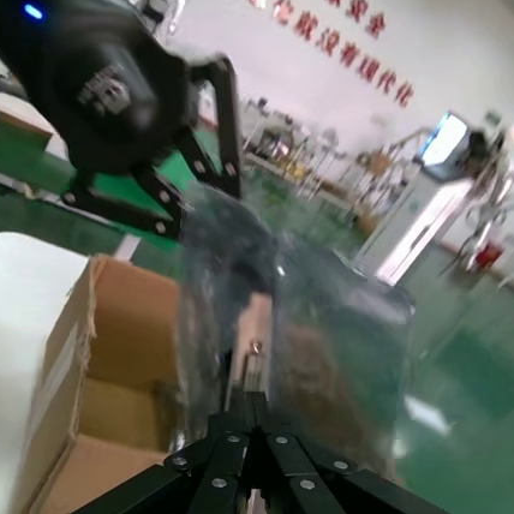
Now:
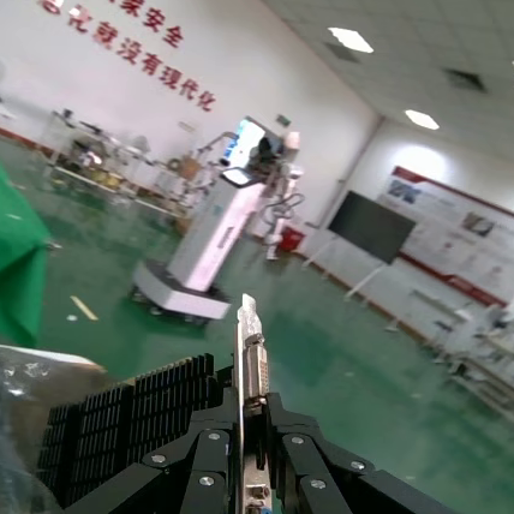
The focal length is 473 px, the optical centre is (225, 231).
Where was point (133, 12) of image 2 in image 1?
[336, 1]
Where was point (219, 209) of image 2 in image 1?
[415, 206]
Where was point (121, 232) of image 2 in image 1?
[301, 223]
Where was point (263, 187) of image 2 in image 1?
[471, 186]
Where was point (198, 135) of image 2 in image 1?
[391, 130]
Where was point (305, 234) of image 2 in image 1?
[503, 251]
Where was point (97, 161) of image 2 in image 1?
[285, 151]
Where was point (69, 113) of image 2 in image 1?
[263, 102]
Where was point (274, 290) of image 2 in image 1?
[459, 305]
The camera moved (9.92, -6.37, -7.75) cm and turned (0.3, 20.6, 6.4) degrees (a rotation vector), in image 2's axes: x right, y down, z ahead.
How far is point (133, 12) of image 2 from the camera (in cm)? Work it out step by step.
Same point in image 1: (336, 1)
Lens distortion: small
Corrected for the turn = (336, 1) rotated by (-0.3, -20.6, -6.4) degrees = (138, 5)
Parallax in y = 5 - 12 = -7 px, too small to triangulate
Depth by eye ≈ 607.8 cm
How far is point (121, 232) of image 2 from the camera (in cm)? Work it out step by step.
Same point in image 1: (301, 223)
Lens distortion: small
Corrected for the turn = (301, 223) rotated by (-0.3, -20.6, -6.4) degrees = (128, 227)
Parallax in x = 128 - 121 = 7 px, too small to triangulate
Depth by eye ≈ 481.0 cm
